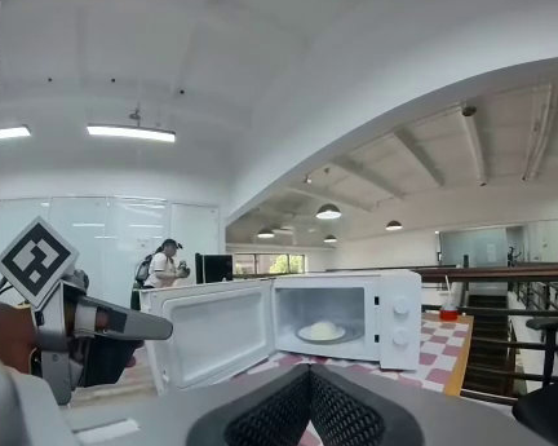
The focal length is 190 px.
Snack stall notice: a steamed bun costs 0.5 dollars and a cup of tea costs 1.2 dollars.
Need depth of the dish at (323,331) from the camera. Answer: 0.55m
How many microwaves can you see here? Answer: Just one
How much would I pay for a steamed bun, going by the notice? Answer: 0.5 dollars
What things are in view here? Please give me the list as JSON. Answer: ["microwave", "plate", "pale item on the plate", "checkered tabletop", "gripper", "black and white square marker", "person", "ceiling lights", "railing", "stairs"]
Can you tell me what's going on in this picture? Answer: A gripper is in front of an open white microwave holding a plate with a pale item on it, on a checkered tabletop in a large room with a person standing in the background.
